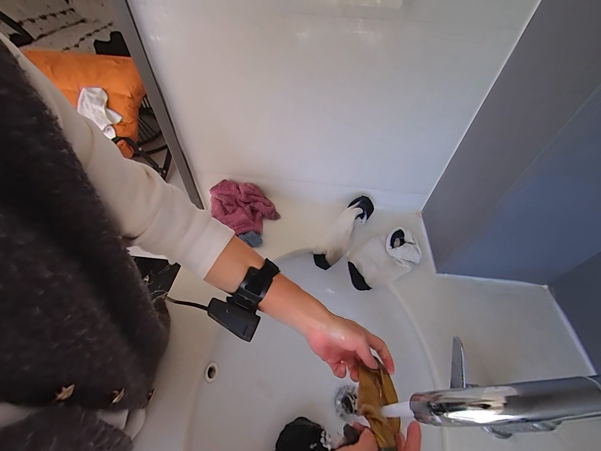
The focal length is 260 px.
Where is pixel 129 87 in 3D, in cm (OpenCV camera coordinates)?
(-98.8, -80.1, 149.3)

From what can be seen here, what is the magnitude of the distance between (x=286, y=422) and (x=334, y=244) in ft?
1.07

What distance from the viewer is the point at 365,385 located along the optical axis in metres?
0.35

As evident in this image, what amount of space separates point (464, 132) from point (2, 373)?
61.3cm

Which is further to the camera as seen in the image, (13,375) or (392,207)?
(392,207)

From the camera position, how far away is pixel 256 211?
57.6 centimetres

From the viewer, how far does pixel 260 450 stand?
15.82 inches

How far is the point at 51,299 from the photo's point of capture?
174 mm

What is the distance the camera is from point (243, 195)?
0.58 meters

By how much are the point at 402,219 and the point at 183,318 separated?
0.50m

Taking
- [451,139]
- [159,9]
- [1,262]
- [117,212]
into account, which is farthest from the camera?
[451,139]

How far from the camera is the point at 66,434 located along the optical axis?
17.3 centimetres

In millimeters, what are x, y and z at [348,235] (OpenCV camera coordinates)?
(99, 20, 530)

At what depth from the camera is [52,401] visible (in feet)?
0.59

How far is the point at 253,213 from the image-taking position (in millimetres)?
576

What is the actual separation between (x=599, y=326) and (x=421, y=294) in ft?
1.45

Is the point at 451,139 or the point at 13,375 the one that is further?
the point at 451,139

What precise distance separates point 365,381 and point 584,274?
0.58 m

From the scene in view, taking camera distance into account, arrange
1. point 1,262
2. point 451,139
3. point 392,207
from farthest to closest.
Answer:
1. point 392,207
2. point 451,139
3. point 1,262

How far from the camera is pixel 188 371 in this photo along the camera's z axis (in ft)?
1.35

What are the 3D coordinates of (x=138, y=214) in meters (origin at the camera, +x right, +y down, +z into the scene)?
(-0.156, -0.011, 0.249)

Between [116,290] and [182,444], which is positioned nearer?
[116,290]

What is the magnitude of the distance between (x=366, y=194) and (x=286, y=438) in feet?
1.58
